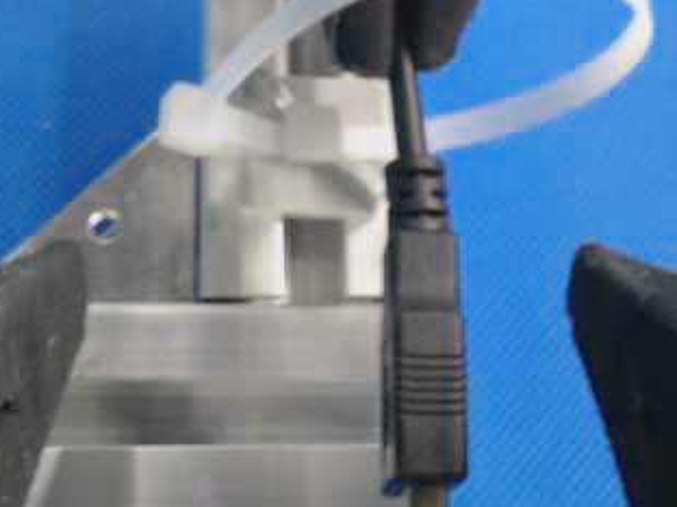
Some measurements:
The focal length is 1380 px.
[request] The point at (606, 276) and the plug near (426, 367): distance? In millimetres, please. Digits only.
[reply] 21
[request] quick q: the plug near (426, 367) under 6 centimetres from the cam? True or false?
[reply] false
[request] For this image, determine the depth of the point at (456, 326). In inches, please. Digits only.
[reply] 5.7
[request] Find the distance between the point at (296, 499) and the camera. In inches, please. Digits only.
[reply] 6.7
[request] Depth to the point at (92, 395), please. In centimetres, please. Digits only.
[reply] 17.3
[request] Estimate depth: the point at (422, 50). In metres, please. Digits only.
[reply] 0.159
